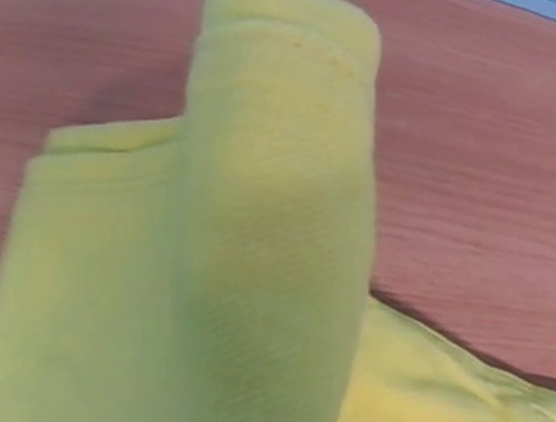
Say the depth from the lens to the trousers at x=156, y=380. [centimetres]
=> 25.7 cm
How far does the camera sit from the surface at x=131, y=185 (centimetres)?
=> 29.2 cm
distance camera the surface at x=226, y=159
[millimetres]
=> 94 mm
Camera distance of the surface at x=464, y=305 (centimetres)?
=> 29.9 cm
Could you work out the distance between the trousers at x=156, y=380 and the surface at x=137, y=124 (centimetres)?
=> 13.5 cm
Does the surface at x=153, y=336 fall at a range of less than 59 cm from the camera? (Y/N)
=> Y
